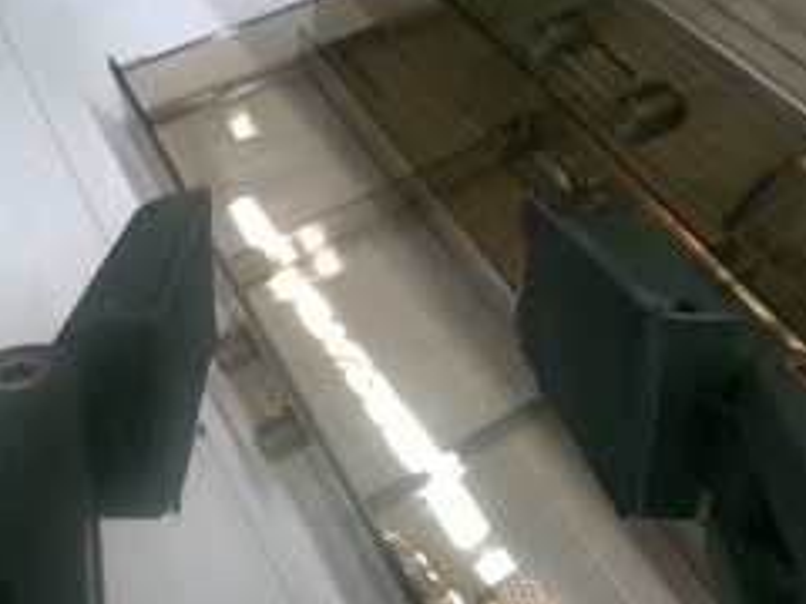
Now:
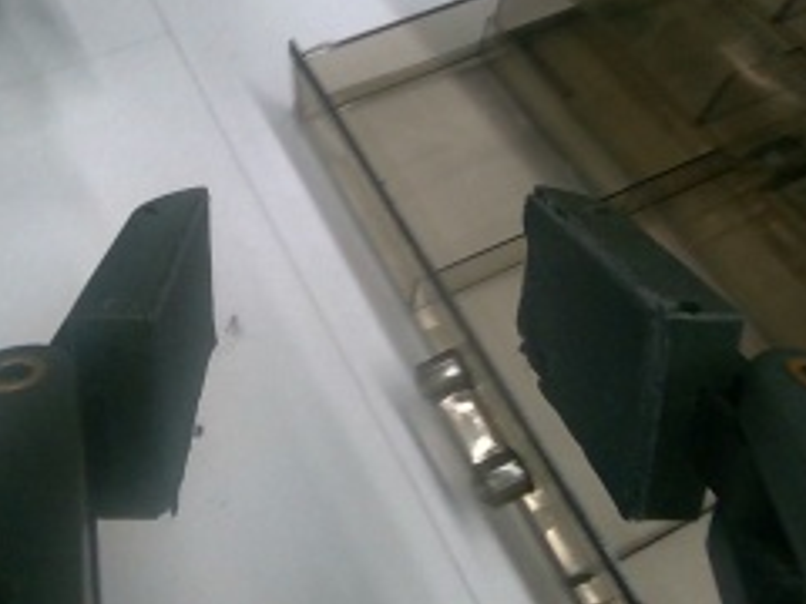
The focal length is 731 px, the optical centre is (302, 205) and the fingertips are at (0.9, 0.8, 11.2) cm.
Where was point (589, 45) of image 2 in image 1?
[402, 56]
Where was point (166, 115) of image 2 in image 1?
[7, 131]
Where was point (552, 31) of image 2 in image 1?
[367, 43]
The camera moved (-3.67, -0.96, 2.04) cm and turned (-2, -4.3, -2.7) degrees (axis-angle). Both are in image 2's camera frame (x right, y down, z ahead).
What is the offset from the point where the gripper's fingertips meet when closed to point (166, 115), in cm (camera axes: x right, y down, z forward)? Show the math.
Match in image 1: (7, 131)
Lens distortion: small
Corrected for the turn = (7, 131) rotated by (2, 4.3, 2.7) degrees = (72, 95)
Disparity in x = 72 - 166 = -94 px
Pixels from centre = 72 - 302 = -230 px
Depth = (focal length × move right - pixels from centre × move ahead) / disparity = (731 × (-3.67) - (-230) × 2.04) / (-94) = (-2682.77 - (-469.2)) / (-94) = -2213.57 / (-94) = 23.5 cm
Right of the camera = (x - centre x) × depth / focal length = (166 - 302) × 23.5 / 731 = -4.4 cm
Down from the camera = (y - centre y) × depth / focal length = (115 - 205) × 23.5 / 731 = -2.9 cm
Offset = (right, down, depth) - fingertips = (-4.4, -2.9, 23.5) - (0.9, 0.8, 11.2) = (-5.3, -3.7, 12.3) cm
Would closing now pinch that exact spot? no
